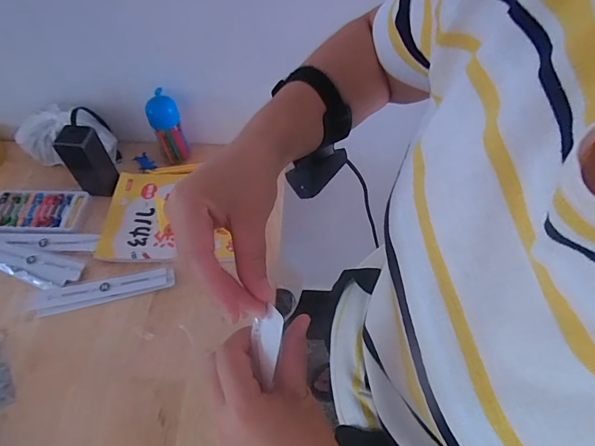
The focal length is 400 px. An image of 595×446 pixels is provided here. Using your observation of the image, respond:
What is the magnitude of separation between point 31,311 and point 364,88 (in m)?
0.579

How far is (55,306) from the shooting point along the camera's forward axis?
60.6cm

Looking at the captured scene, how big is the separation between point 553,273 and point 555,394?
2.08 inches

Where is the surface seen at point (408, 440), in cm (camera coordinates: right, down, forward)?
(8.7, 17.1, 31.6)

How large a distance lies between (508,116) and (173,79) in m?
0.680

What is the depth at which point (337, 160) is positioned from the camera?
41.2 centimetres

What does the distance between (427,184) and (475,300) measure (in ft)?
0.243

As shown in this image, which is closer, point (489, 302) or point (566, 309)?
point (566, 309)

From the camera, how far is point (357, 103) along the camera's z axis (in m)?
0.372

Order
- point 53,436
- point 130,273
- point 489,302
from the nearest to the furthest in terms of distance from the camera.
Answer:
point 489,302
point 53,436
point 130,273

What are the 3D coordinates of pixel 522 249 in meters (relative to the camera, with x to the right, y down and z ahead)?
(0.113, 0.013, 0.200)

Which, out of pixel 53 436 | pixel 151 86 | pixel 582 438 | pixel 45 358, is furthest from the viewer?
pixel 151 86

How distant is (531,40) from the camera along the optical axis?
0.684 feet

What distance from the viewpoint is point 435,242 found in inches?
9.27

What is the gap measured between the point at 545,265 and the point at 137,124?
0.781 m

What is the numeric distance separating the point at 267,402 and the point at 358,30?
33.5cm

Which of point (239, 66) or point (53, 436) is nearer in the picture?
point (53, 436)

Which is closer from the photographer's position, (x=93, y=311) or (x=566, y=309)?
(x=566, y=309)

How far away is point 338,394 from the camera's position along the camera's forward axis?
0.437 m

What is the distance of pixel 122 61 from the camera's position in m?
0.698

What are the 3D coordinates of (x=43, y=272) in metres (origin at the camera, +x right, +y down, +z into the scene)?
(-0.403, 0.079, 0.636)

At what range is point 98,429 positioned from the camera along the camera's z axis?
51.2 centimetres

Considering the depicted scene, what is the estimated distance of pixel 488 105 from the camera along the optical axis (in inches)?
8.79
